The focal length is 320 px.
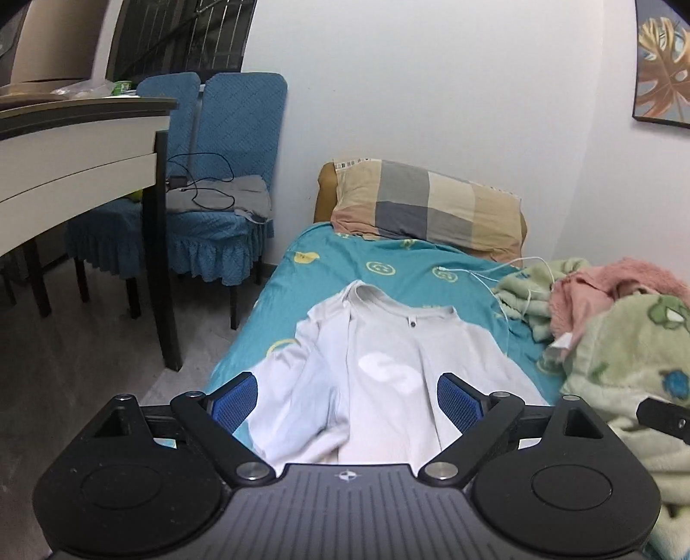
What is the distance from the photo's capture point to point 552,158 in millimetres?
1103

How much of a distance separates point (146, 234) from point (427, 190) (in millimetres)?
874

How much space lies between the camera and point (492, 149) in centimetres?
112.1

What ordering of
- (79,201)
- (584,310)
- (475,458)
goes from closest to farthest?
(475,458) < (79,201) < (584,310)

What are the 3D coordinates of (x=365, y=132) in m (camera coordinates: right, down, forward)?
(0.066, -0.664, 1.144)

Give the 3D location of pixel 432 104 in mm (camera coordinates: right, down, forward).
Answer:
(329, -775, 1066)

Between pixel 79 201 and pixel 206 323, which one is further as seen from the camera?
pixel 206 323

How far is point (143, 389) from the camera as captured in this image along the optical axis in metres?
0.798

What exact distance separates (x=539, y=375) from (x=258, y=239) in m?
0.987

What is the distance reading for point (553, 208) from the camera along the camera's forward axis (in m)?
1.206

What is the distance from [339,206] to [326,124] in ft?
1.305

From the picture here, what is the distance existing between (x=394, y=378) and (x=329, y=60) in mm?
1205

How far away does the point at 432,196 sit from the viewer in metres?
1.025

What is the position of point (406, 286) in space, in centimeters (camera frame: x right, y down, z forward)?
(13.5, -3.5, 74.3)

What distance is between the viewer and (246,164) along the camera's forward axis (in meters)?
1.170

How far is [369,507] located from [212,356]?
1.057 m

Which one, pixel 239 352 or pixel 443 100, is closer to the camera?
pixel 239 352

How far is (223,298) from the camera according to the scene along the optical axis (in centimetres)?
126.3

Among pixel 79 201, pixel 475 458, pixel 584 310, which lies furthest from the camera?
pixel 584 310

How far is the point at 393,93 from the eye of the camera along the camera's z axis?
105.8cm

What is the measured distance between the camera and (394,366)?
1.570 feet

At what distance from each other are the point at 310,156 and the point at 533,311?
1.002 m

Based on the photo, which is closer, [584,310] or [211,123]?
[584,310]
